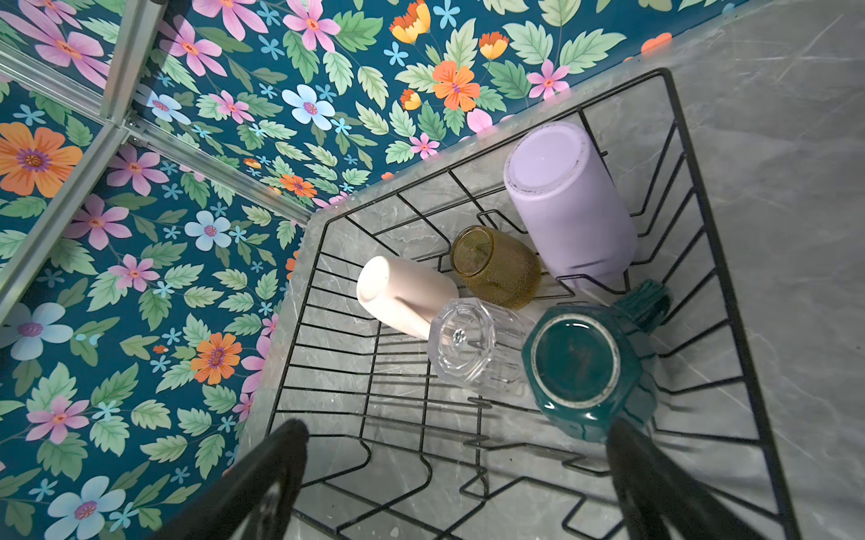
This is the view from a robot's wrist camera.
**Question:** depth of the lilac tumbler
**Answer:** About 19.9cm

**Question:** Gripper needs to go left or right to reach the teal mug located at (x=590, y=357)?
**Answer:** Right

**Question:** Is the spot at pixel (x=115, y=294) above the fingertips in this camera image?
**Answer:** Yes

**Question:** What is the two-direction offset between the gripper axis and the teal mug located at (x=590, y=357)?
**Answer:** 7.5cm right / 2.9cm down

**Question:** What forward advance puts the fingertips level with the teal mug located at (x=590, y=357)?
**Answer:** About 6.1cm

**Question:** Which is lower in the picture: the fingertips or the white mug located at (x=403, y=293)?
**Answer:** The fingertips

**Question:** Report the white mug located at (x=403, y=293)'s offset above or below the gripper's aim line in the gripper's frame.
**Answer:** 8.2cm down

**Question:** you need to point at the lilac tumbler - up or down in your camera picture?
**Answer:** Up

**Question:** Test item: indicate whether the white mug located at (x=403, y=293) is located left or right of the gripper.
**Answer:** Left

